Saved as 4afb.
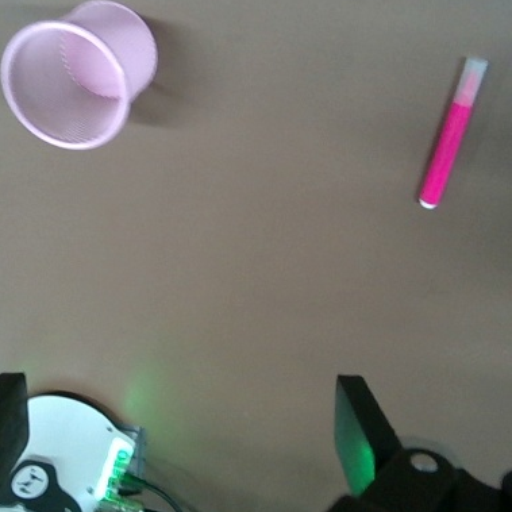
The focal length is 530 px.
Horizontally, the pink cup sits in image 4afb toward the left.
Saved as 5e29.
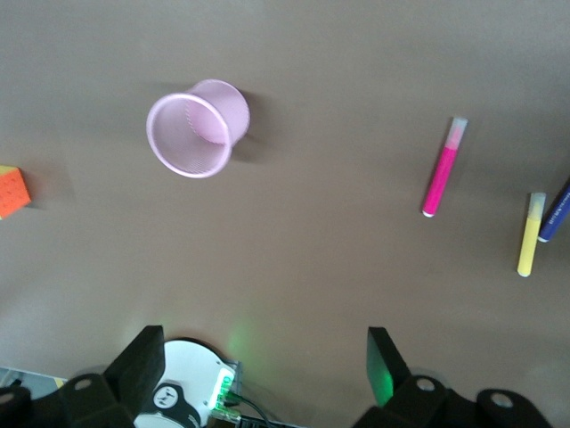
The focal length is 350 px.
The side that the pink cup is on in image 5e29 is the left.
